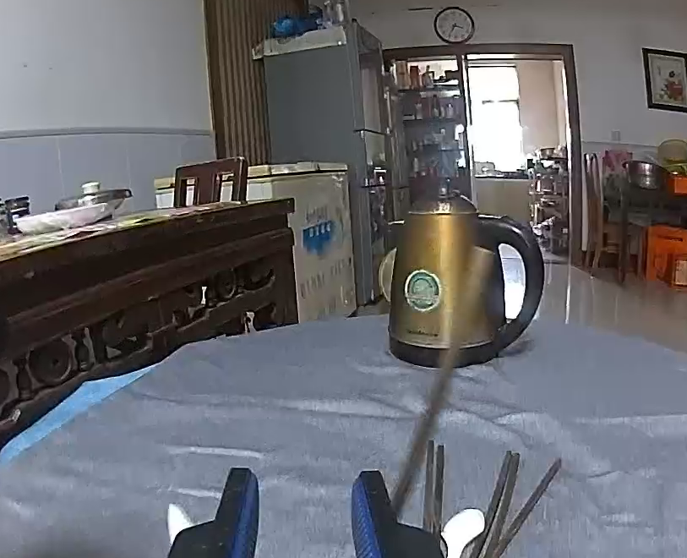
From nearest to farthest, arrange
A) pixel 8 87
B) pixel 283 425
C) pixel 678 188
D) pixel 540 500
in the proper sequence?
1. pixel 540 500
2. pixel 283 425
3. pixel 8 87
4. pixel 678 188

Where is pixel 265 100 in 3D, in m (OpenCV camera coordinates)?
(-0.487, -1.183, 3.250)

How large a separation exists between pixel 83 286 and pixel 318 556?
479 millimetres

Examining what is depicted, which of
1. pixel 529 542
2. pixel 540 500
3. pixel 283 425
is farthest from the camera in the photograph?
pixel 283 425

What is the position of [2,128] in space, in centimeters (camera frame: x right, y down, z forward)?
(-113.8, -55.9, 144.6)

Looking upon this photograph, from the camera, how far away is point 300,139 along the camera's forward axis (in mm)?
3223

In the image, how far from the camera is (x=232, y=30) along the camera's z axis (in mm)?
2887

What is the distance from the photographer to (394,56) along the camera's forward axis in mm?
4634

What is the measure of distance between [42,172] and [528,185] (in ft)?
14.127

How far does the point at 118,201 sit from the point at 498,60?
4.357m

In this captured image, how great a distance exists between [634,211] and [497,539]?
4268 millimetres

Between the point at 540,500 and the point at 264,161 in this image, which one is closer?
the point at 540,500

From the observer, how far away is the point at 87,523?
35.1 centimetres

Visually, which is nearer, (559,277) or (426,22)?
(559,277)

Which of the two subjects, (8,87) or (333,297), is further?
(333,297)

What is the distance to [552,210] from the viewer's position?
4.762 metres

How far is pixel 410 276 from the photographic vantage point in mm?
673

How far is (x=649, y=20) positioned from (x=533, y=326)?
466.2 cm

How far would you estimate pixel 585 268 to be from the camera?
422.0cm

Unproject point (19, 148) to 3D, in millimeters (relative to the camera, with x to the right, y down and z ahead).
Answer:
(-1111, -496, 1523)

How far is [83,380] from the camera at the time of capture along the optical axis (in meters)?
0.624

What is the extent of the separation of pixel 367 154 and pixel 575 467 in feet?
9.738

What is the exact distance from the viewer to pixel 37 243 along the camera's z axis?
613 millimetres
